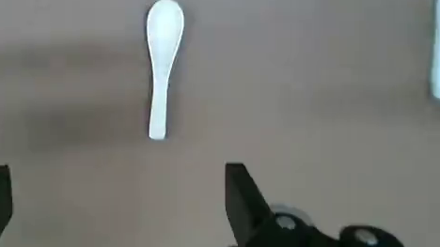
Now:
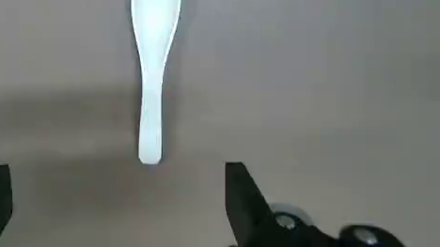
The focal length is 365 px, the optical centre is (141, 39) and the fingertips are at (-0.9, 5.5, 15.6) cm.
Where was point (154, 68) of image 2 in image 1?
[162, 74]
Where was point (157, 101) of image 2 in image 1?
[163, 99]
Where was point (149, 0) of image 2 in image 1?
[160, 25]
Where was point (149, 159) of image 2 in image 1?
[156, 134]
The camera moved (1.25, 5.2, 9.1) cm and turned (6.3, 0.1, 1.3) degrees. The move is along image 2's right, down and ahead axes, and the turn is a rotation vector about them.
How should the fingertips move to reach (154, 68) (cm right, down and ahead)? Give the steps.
Match in image 1: (162, 74)
Lens distortion: small
With the camera's turn undone = (162, 74) rotated by (-6.3, -0.1, -1.3) degrees = (163, 115)
Shift in y = 115 - 68 = 47 px
Pixels from centre = 115 - 39 = 76 px
Depth = (focal length × move down - pixels from centre × move ahead) / shift = (365 × 5.2 - 76 × 9.1) / 47 = (1898 - 691.6) / 47 = 1206.4 / 47 = 25.7 cm
Right of the camera = (x - centre x) × depth / focal length = (154 - 141) × 25.7 / 365 = 0.9 cm
Down from the camera = (y - centre y) × depth / focal length = (68 - 39) × 25.7 / 365 = 2.0 cm
From the fingertips = (right, down, depth) - fingertips = (0.9, 2.0, 25.7) - (-0.9, 5.5, 15.6) = (1.8, -3.5, 10.1) cm
Is that point where the fingertips would close? no
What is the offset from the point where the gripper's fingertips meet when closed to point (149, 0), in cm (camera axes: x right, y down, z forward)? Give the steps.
Match in image 1: (160, 25)
Lens distortion: small
With the camera's turn undone = (160, 25) rotated by (-6.3, -0.1, -1.3) degrees = (160, 65)
Shift in y = 65 - 0 = 65 px
Pixels from centre = 65 - 39 = 26 px
Depth = (focal length × move down - pixels from centre × move ahead) / shift = (365 × 5.2 - 26 × 9.1) / 65 = (1898 - 236.6) / 65 = 1661.4 / 65 = 25.6 cm
Right of the camera = (x - centre x) × depth / focal length = (149 - 141) × 25.6 / 365 = 0.6 cm
Down from the camera = (y - centre y) × depth / focal length = (0 - 39) × 25.6 / 365 = -2.7 cm
From the fingertips = (right, down, depth) - fingertips = (0.6, -2.7, 25.6) - (-0.9, 5.5, 15.6) = (1.5, -8.2, 10.0) cm
Is that point where the fingertips would close? no
